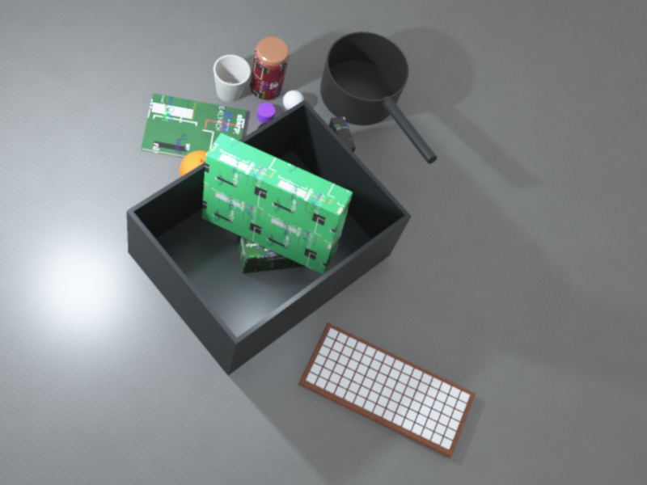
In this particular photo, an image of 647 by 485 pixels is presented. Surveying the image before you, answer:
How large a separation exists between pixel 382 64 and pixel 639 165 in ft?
1.951

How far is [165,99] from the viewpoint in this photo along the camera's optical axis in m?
1.919

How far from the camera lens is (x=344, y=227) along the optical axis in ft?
6.146

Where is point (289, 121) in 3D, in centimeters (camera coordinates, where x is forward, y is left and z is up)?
(179.9, 6.3, 22.7)

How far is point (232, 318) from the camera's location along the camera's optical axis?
175.3cm

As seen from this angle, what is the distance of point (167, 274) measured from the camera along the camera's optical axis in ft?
5.414

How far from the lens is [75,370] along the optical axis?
1667mm

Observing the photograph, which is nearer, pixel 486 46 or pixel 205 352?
pixel 205 352

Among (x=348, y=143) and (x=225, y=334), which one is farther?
(x=348, y=143)

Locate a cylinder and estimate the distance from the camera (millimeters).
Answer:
(265,112), 1929 millimeters

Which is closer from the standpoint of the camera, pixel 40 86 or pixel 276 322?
pixel 276 322

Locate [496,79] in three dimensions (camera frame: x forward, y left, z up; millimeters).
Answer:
(2097, -378, 357)

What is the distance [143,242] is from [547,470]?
82.9cm

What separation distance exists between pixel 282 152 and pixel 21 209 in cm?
50.9

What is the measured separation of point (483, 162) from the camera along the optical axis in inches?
78.61

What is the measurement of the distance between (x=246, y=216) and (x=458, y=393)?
503 mm

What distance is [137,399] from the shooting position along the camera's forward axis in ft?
5.456

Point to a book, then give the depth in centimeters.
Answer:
[188,125], 190.2 centimeters

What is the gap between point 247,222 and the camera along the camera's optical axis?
1.706m
